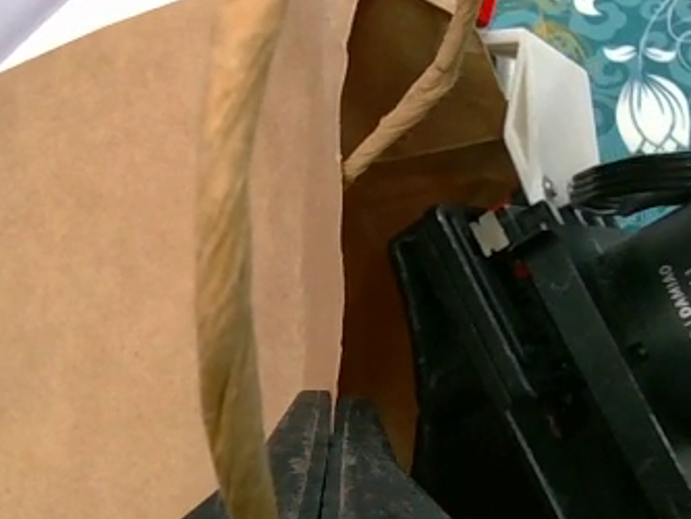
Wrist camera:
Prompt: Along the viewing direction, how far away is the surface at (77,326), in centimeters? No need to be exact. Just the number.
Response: 21

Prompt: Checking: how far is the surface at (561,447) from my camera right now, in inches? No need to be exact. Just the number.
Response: 7

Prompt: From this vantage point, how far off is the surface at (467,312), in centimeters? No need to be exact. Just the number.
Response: 19

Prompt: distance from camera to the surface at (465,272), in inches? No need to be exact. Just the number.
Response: 7

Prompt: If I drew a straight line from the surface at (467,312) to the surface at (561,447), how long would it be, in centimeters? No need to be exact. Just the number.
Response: 4

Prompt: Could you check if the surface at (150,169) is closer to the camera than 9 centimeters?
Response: no

